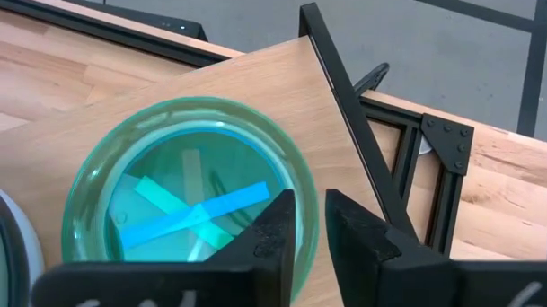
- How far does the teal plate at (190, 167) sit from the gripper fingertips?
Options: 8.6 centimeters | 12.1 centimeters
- 12.1 centimeters
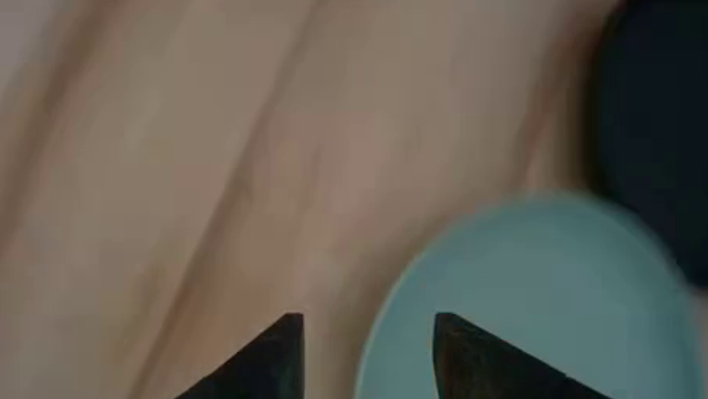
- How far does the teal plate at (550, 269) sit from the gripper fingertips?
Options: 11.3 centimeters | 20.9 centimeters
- 20.9 centimeters
